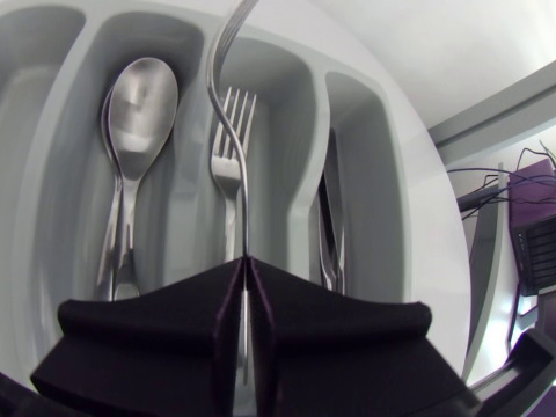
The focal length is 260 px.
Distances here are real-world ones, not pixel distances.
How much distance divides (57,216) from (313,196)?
5.18 inches

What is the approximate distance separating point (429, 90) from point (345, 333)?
2.229 ft

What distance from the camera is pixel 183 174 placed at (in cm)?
11.4

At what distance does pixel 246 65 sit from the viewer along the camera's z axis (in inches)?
5.40

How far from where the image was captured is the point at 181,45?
11.5cm

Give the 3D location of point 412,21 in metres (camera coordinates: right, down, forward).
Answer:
(0.260, -0.332, 0.344)

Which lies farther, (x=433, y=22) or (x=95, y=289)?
(x=433, y=22)

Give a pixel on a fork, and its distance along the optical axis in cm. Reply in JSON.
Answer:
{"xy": [248, 115], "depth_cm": 16.3}

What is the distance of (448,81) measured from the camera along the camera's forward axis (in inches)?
18.99

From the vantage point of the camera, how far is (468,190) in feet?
2.799

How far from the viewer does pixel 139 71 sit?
116mm

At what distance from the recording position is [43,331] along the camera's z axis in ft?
0.198

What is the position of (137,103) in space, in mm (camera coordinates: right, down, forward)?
(-73, -55, 117)

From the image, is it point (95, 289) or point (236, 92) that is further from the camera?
point (236, 92)

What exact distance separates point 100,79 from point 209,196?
9.6 centimetres

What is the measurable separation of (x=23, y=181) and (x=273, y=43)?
0.141 meters

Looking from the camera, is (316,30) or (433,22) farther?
(433,22)

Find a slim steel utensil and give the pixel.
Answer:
(213, 58)

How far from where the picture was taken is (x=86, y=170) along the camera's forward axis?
0.379ft
